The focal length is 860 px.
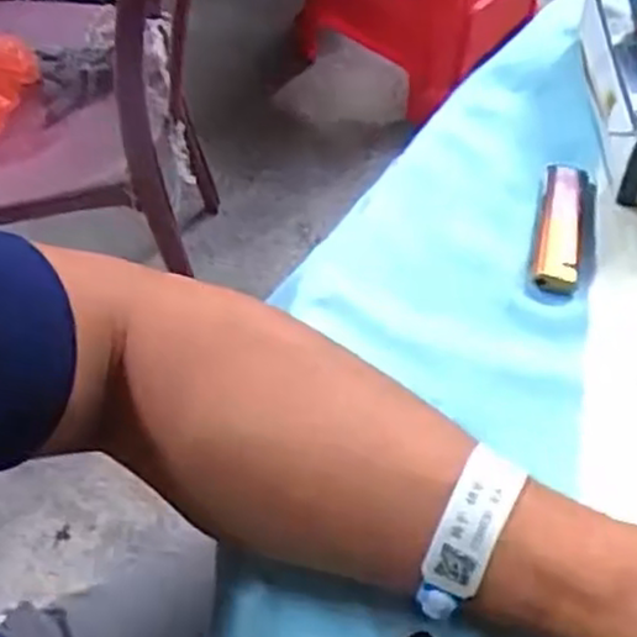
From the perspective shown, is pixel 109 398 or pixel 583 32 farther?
pixel 583 32

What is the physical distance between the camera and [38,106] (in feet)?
3.659

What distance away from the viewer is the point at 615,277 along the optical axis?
0.442 metres

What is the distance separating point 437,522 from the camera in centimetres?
32.2

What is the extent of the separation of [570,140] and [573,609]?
27.8cm

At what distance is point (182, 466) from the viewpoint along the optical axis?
0.361 metres

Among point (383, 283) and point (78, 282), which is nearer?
point (78, 282)

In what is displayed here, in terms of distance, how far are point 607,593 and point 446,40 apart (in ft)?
5.077

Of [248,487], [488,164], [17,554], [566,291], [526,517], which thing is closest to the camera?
[526,517]

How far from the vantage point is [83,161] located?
1.057m

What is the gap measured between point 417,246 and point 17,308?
21.0 centimetres

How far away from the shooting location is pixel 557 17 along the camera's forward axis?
552 mm

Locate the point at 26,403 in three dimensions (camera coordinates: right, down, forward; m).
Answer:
(-0.112, 0.032, 0.335)

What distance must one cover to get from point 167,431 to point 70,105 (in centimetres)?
84.8

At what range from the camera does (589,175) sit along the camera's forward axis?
0.481 meters

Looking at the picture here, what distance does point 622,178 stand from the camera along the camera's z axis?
46.6cm

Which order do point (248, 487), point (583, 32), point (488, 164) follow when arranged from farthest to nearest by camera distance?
point (583, 32)
point (488, 164)
point (248, 487)

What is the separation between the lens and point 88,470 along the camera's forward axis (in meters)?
1.294

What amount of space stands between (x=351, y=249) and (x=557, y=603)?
218 millimetres

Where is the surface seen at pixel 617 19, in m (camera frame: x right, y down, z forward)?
(0.174, -0.173, 0.486)

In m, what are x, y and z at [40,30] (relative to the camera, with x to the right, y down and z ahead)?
(-0.402, -0.415, 1.210)

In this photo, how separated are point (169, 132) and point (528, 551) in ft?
2.956

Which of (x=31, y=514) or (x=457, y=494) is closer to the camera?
(x=457, y=494)
